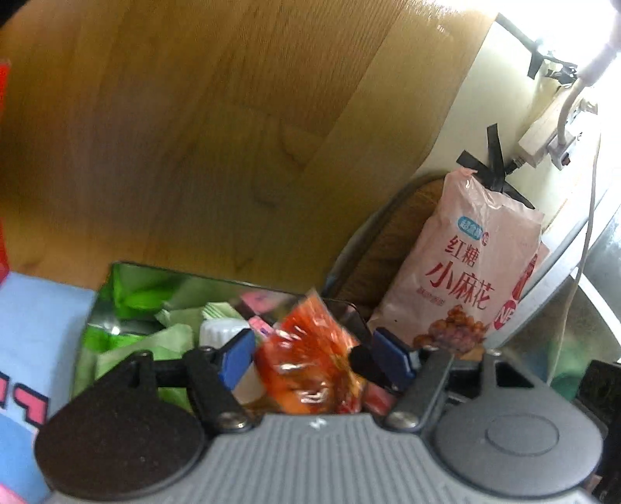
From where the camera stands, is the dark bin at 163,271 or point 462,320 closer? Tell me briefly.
Closer: the dark bin at 163,271

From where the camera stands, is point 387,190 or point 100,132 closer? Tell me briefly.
Closer: point 100,132

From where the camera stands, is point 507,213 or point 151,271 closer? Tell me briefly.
Closer: point 151,271

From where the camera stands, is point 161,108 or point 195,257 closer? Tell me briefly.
Closer: point 161,108

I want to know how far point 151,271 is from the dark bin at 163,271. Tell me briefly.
Straight line: 0.9 cm.

